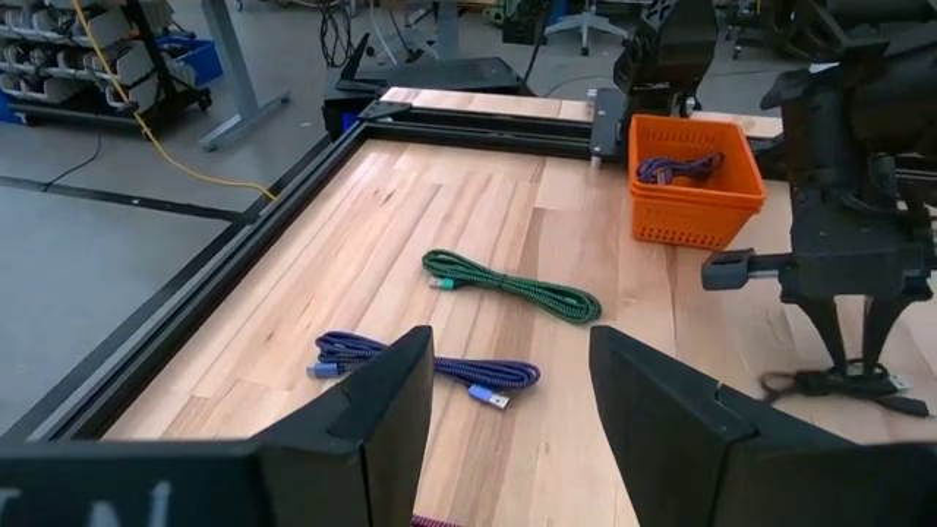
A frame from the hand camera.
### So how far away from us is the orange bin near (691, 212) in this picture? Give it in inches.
17.0 inches

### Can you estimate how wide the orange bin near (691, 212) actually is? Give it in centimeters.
11.6 centimeters

